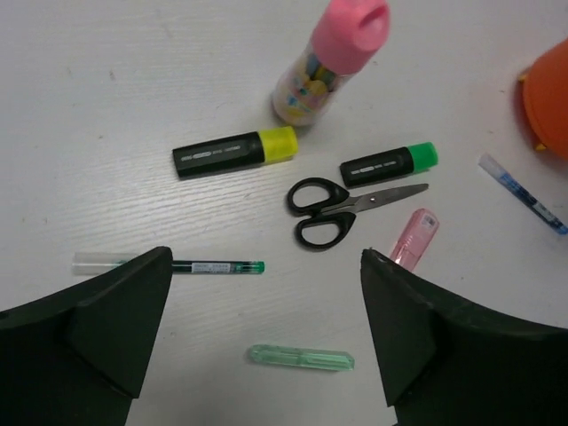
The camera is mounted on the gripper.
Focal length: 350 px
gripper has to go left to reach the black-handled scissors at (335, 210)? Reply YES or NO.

NO

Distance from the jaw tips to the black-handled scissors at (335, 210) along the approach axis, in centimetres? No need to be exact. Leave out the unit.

12

